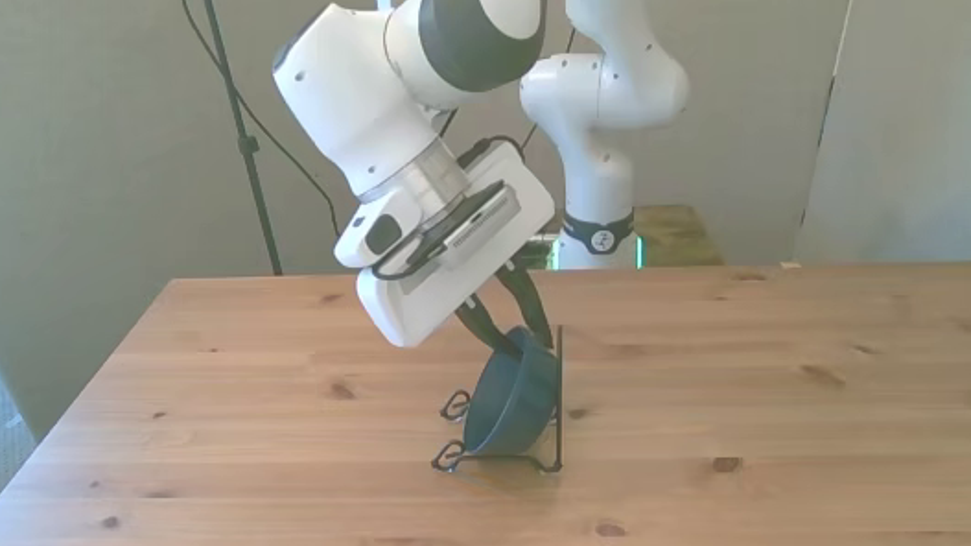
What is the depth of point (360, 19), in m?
0.584
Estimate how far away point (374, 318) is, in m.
0.611
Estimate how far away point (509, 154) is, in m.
0.650
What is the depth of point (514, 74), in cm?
55.9
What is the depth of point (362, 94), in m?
0.554
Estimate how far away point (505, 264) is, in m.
0.659
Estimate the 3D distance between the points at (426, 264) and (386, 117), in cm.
12.6
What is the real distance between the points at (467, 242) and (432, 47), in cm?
16.5
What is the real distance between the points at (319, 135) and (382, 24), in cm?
11.2
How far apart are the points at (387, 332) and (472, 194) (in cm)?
14.2
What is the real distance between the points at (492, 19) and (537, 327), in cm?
27.8
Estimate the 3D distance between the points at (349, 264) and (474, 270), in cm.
11.0
